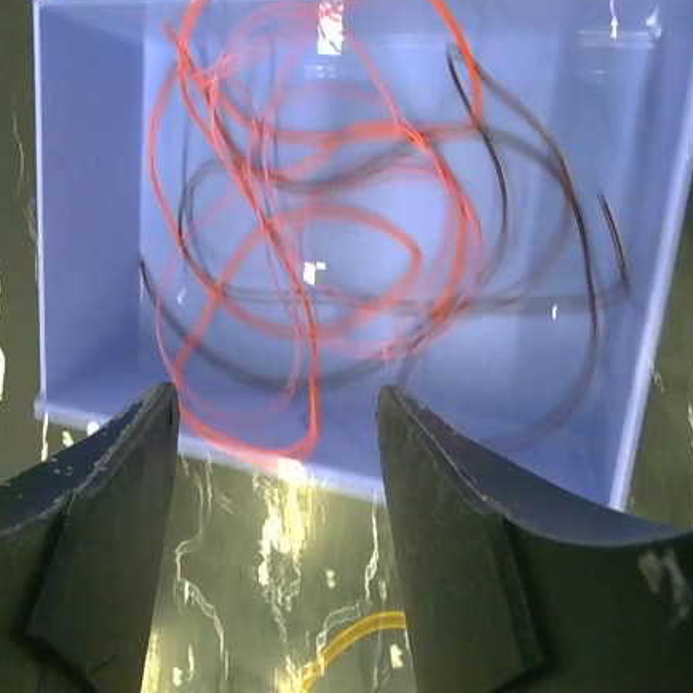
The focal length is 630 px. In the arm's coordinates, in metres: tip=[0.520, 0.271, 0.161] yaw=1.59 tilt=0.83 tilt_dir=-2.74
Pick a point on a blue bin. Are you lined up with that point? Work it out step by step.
Blue bin: pixel (599, 45)
Going straight down, the gripper lands at: (398, 326)
Gap right in the picture ≈ 0.074 m
Gap up in the picture ≈ 0.108 m
Picture right, in the arm's axes = (cos(yaw), sin(yaw)) = (cos(1.59), sin(1.59)) = (-0.019, 1.000)
Picture up, in the arm's axes = (-sin(yaw), cos(yaw)) = (-1.000, -0.019)
Move = gap right × picture right + gap up × picture up = 0.074 × (-0.019, 1.000) + 0.108 × (-1.000, -0.019) = (-0.109, 0.072) m
Goal = tip + move = (0.520, 0.271) + (-0.109, 0.072) = (0.411, 0.343) m
Length of the move = √((-0.109)² + 0.072²) = 0.131 m
Lined up (within 0.02 m)? 0.131 ≥ 0.02, so no
